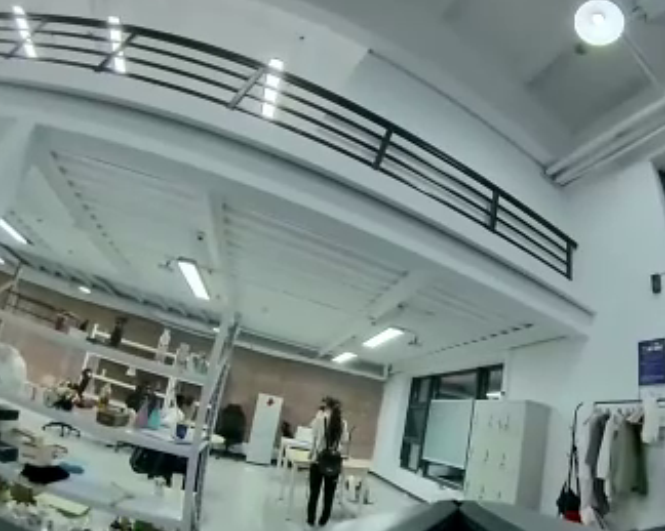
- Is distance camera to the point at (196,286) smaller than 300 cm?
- no
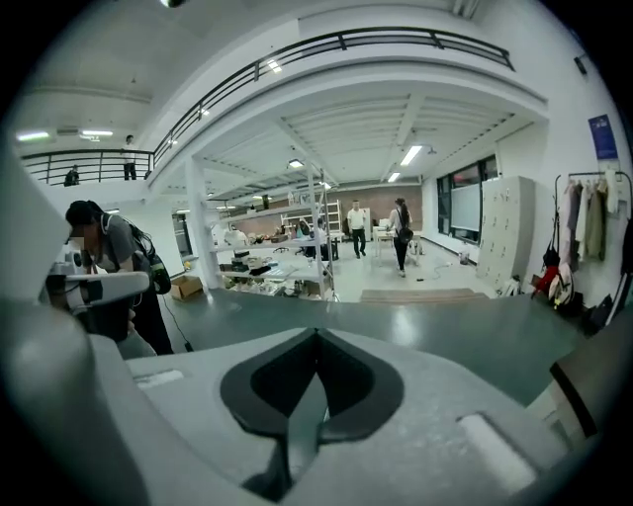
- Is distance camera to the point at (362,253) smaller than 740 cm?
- yes
